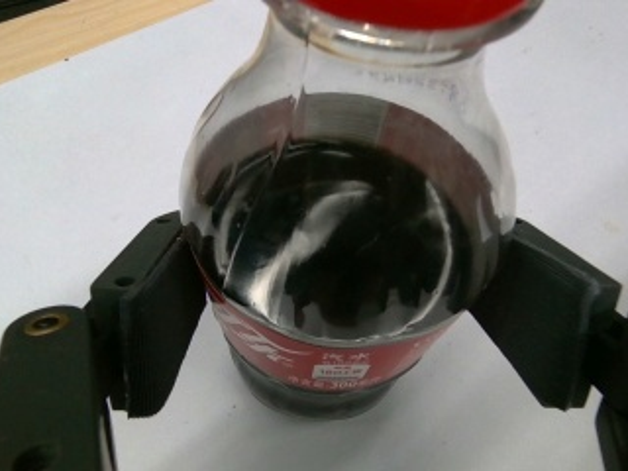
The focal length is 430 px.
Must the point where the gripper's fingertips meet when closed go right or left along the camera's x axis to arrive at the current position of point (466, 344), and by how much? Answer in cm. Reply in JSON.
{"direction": "right", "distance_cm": 5.3}

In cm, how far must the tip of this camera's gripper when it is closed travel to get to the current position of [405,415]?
8.1

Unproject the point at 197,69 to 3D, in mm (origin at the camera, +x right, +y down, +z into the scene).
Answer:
(-68, -97, 247)

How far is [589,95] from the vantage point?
0.26 meters

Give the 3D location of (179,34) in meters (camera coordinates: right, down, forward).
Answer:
(-0.084, -0.126, 0.264)

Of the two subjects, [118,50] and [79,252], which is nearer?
[79,252]

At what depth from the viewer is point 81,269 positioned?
17.7 cm

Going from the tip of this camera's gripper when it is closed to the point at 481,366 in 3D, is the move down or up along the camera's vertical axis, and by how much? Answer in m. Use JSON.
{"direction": "down", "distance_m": 0.049}

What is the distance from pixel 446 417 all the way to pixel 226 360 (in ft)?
0.28

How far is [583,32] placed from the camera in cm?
29.3

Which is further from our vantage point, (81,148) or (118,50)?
(118,50)

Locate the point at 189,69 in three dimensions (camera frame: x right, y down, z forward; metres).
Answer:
(-0.073, -0.097, 0.247)

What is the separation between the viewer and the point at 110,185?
20.1 cm

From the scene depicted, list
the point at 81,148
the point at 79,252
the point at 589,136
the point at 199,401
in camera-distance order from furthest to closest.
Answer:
1. the point at 589,136
2. the point at 81,148
3. the point at 79,252
4. the point at 199,401

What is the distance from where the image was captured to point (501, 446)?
152 mm

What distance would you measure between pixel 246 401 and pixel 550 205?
0.17m

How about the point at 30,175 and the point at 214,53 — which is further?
the point at 214,53

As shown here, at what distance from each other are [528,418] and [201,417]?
0.12 m

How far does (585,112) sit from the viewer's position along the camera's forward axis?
9.81 inches

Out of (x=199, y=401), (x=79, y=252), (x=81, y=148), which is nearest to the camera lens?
(x=199, y=401)

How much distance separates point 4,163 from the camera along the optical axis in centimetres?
20.3

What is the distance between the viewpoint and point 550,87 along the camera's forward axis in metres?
0.26

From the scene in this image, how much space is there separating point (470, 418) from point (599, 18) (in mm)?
302

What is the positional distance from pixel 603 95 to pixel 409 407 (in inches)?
8.98

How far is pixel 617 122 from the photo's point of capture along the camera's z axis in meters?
0.25

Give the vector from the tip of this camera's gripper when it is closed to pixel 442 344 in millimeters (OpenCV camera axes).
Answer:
(43, 41, 58)

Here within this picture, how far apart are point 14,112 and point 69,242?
0.308 ft
